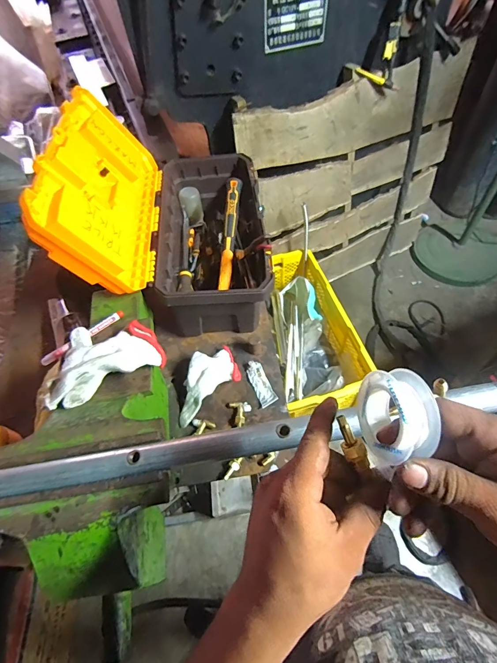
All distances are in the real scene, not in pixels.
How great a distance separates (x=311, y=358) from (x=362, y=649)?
1145 millimetres

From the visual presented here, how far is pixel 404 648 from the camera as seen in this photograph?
0.240m

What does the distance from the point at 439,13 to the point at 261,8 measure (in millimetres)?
581

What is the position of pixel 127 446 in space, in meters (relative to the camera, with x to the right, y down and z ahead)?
(-0.132, 0.125, 0.385)

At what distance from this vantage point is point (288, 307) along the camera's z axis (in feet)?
4.867

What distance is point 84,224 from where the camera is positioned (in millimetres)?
541

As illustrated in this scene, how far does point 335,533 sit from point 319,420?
2.91 inches

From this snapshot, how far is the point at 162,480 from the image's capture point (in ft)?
1.224

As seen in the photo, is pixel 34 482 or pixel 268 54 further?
pixel 268 54

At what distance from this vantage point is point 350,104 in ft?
3.913

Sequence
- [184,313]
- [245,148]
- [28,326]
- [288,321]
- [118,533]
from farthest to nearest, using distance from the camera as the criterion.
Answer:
1. [288,321]
2. [245,148]
3. [28,326]
4. [184,313]
5. [118,533]

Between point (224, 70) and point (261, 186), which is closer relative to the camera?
point (224, 70)

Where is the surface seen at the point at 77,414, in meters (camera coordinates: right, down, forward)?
(-0.210, 0.102, 0.431)

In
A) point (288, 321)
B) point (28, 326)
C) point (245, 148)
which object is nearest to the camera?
point (28, 326)

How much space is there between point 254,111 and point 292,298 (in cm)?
69.9

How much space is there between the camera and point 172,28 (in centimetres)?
92.5

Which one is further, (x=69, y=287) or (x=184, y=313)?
(x=69, y=287)

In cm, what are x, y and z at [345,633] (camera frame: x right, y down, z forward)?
(7.5, 23.3, 27.1)

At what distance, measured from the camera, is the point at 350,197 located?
58.66 inches

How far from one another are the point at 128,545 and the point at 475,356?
5.420 feet

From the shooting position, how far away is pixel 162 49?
37.44 inches

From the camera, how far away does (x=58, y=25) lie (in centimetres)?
200.4

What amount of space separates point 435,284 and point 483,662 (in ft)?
6.095
